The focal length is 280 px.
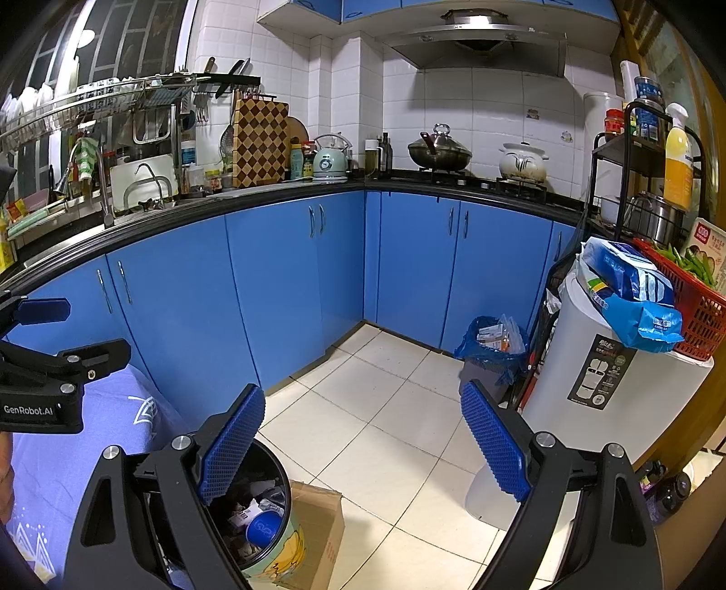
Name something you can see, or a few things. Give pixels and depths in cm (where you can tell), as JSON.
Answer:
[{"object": "blue-lined small bin", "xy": [491, 353], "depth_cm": 90.8}, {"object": "cardboard box", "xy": [318, 530], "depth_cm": 40.3}, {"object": "blue can", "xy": [263, 528], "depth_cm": 32.1}, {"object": "white appliance", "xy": [603, 386]}]

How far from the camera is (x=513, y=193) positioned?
1.07m

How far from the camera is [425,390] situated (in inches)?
44.87

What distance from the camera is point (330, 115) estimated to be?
4.692 ft

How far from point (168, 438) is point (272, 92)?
1620 millimetres

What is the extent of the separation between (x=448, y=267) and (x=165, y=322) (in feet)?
3.51

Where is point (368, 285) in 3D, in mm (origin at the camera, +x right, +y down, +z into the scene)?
(32, -118, 1448)

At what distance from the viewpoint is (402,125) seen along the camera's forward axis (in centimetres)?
147.2

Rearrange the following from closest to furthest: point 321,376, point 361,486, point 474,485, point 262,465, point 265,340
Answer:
point 262,465
point 474,485
point 361,486
point 265,340
point 321,376

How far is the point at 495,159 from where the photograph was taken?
49.76 inches

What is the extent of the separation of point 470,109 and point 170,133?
1540 mm

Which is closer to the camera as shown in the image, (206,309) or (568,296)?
(568,296)

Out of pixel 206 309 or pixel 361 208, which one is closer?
pixel 206 309

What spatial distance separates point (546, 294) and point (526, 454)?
920 mm

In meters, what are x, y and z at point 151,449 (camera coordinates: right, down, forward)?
(-0.254, 0.170, 0.231)

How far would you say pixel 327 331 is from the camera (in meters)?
1.30

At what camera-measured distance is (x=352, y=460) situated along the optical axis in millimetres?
833

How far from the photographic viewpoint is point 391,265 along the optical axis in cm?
131.8
